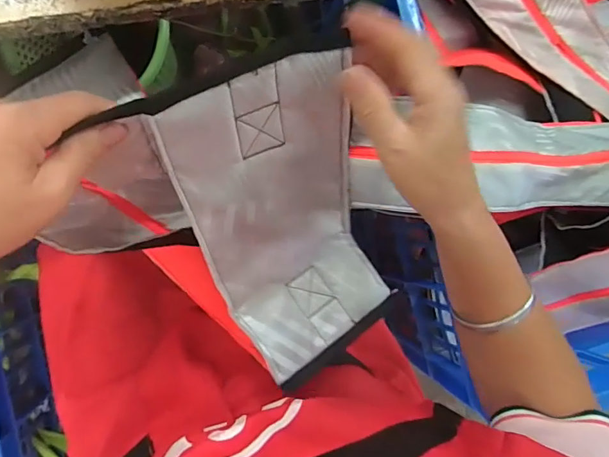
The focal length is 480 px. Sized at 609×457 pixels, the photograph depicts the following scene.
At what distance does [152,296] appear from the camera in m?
0.601

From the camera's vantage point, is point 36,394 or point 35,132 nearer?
point 35,132

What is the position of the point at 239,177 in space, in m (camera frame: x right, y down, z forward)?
(-0.047, -0.036, 0.337)

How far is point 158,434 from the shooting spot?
456 millimetres

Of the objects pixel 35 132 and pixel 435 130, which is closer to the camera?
pixel 35 132

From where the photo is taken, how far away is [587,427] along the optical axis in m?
0.334

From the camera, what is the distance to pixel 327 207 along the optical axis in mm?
411

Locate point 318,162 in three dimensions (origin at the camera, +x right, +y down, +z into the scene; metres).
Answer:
(0.011, -0.051, 0.371)

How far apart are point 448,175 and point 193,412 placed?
0.328 meters

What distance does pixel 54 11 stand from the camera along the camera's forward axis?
0.334 metres

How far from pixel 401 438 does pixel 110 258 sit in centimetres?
43.5

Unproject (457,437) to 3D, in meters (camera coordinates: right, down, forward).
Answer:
(0.095, 0.129, 0.303)

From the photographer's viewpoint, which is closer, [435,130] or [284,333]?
[435,130]

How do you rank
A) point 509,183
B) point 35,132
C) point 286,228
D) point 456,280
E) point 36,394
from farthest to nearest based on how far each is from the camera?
point 36,394 > point 509,183 > point 286,228 > point 456,280 > point 35,132

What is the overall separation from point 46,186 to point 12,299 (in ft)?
1.870

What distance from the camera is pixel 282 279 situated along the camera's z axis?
420mm

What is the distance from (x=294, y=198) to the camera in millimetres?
380

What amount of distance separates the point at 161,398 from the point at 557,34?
2.392ft

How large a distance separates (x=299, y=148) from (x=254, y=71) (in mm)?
75

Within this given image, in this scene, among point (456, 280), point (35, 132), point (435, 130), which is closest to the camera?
point (35, 132)

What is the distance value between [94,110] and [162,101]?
39 mm

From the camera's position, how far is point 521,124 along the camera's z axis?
1.983ft

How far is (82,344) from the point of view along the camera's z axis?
55.5cm
